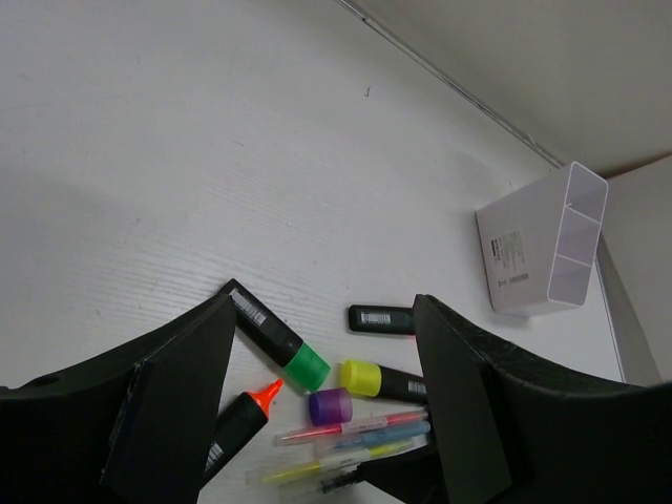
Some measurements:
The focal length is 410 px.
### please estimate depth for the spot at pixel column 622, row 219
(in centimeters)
80.9

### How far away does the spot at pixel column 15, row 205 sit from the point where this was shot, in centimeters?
24.2

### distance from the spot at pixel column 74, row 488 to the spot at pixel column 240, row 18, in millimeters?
438

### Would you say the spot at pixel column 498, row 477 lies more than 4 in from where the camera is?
no

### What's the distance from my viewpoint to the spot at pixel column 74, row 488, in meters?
0.065

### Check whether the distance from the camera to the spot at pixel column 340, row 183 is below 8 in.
no

